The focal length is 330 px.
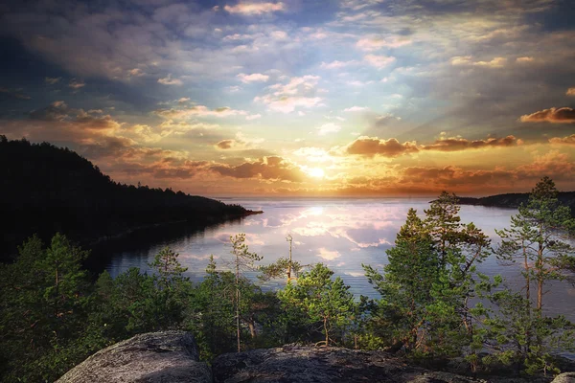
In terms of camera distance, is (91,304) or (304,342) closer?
(91,304)

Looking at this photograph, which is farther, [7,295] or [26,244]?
[26,244]

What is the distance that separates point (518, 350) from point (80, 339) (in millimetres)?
42023

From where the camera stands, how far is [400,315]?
4009 cm

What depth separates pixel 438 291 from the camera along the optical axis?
111 feet

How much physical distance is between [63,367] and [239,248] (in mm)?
19335

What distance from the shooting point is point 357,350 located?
2131 cm

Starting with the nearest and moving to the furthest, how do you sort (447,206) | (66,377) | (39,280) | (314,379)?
(66,377) < (314,379) < (39,280) < (447,206)

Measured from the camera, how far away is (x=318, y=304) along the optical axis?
113 ft

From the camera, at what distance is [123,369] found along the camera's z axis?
13.3 m

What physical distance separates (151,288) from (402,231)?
108 ft

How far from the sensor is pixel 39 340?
30500 mm

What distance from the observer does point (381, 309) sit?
133 feet

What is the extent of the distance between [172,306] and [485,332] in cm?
2935

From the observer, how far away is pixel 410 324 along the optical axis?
128 feet

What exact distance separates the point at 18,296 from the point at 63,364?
1573cm

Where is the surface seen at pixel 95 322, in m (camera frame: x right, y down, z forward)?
(-16.80, 11.44, 28.58)

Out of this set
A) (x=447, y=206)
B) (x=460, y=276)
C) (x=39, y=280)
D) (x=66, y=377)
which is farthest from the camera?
(x=447, y=206)

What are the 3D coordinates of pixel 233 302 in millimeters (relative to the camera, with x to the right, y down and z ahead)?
(-6770, 13840, 40875)

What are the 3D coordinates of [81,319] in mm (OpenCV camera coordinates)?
(-20770, 12927, 33031)

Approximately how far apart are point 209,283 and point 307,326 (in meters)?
14.4

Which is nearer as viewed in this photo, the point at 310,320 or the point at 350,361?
the point at 350,361

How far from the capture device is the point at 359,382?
17.1 meters
